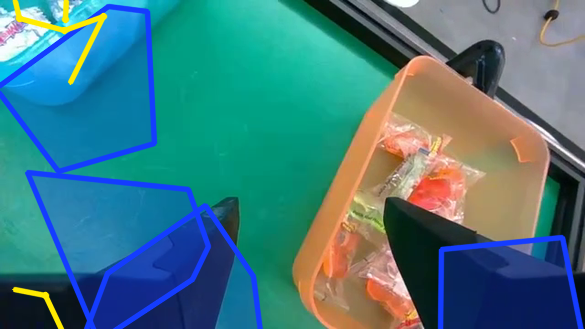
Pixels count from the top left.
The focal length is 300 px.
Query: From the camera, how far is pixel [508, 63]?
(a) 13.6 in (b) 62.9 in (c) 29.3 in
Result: b
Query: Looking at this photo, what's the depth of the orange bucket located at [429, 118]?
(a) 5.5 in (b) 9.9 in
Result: b
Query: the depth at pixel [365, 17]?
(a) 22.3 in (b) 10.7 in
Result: b
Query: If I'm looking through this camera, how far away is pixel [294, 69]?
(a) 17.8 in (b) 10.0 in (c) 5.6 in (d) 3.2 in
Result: b
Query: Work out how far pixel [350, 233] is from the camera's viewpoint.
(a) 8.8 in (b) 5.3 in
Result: a
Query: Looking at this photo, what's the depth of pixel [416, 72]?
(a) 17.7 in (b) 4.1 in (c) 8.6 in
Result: c
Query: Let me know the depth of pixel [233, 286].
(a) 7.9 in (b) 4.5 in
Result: a
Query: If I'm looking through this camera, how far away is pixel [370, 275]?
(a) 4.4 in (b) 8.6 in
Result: b
